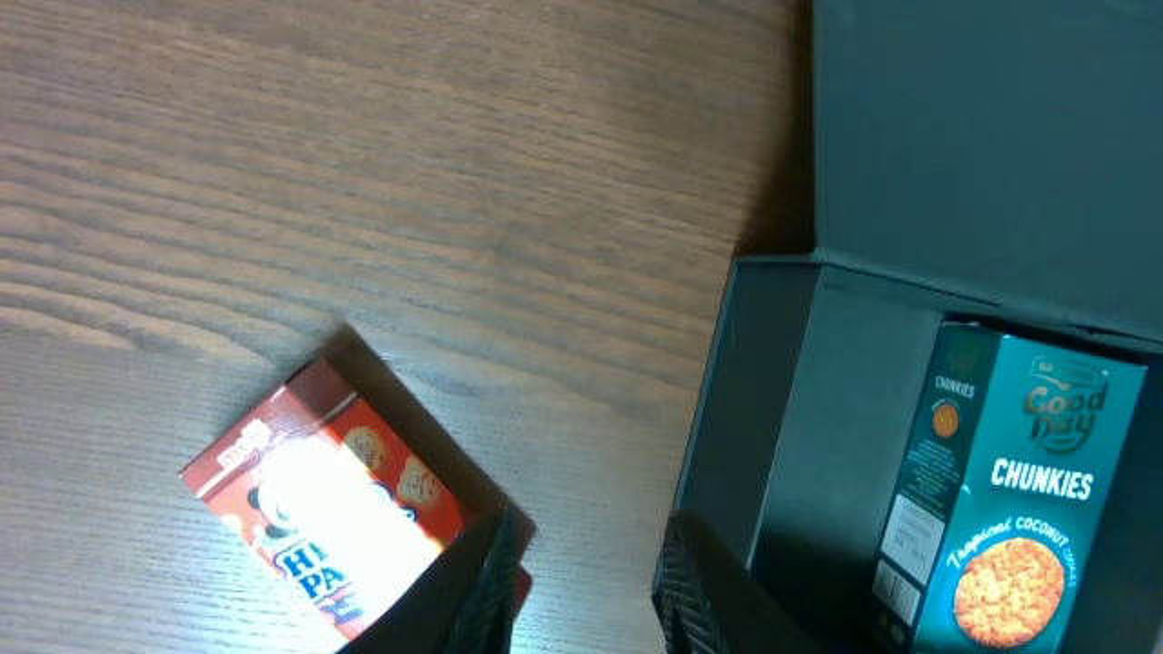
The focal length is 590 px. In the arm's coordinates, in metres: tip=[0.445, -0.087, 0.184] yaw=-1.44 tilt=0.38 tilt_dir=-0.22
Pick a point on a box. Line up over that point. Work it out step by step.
Box: at (1027, 402)
Where the gripper would land: (527, 359)
Gap right in the picture ≈ 0.224 m
Gap up in the picture ≈ -0.015 m
Picture right, in the arm's axes = (cos(yaw), sin(yaw)) = (cos(-1.44), sin(-1.44)) = (0.130, -0.991)
Picture up, in the arm's axes = (-sin(yaw), cos(yaw)) = (0.991, 0.130)
Move = gap right × picture right + gap up × picture up = 0.224 × (0.130, -0.991) + (-0.015) × (0.991, 0.130) = (0.014, -0.224) m
Goal = tip + move = (0.445, -0.087) + (0.014, -0.224) = (0.459, -0.311) m
Distance to move = √(0.014² + (-0.224)²) = 0.224 m
Lined up before moving (within 0.02 m)? 0.224 ≥ 0.02, so no
